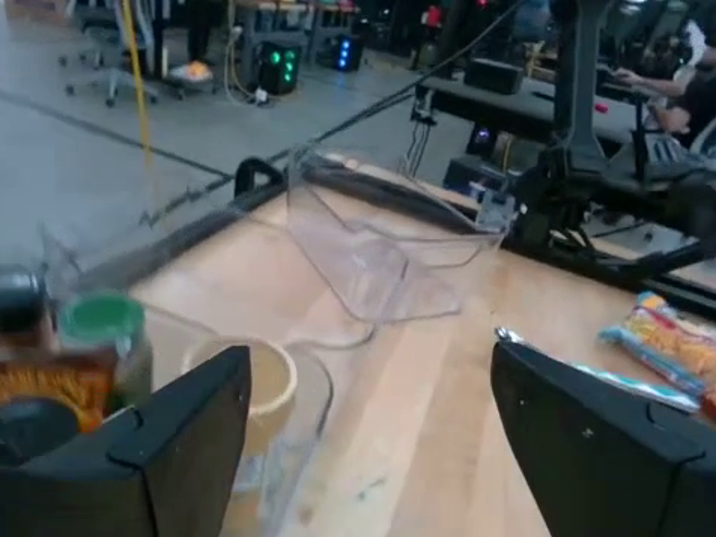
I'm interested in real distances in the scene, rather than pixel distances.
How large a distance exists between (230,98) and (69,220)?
2578 mm

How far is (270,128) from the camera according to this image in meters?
3.808

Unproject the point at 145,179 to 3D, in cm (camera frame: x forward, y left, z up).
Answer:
(261.0, 117.5, 49.0)

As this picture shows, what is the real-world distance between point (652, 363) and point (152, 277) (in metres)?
0.536

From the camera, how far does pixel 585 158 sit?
2.228ft

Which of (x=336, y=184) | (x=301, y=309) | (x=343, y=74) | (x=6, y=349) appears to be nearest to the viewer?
(x=6, y=349)

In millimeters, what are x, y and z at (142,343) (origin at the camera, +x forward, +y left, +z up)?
(263, 121, -42)

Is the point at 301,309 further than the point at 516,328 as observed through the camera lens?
No

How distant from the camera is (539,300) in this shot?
62.4 cm

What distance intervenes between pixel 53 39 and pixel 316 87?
2.718 meters

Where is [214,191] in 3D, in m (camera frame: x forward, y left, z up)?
(2.667, 0.802, 0.427)

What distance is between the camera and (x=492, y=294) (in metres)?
0.609

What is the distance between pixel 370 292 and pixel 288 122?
3.739 metres

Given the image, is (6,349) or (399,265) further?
(399,265)

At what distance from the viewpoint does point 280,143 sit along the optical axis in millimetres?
3546

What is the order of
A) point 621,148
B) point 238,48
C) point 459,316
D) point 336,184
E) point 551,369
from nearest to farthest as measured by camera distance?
point 551,369 → point 459,316 → point 336,184 → point 621,148 → point 238,48

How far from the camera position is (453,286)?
0.600 m

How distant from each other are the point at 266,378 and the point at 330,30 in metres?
5.631

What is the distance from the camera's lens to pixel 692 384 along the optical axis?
513mm

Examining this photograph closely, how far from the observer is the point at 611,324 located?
61.2cm

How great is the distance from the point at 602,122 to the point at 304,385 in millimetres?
1030

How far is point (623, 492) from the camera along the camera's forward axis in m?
0.069

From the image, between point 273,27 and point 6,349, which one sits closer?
point 6,349
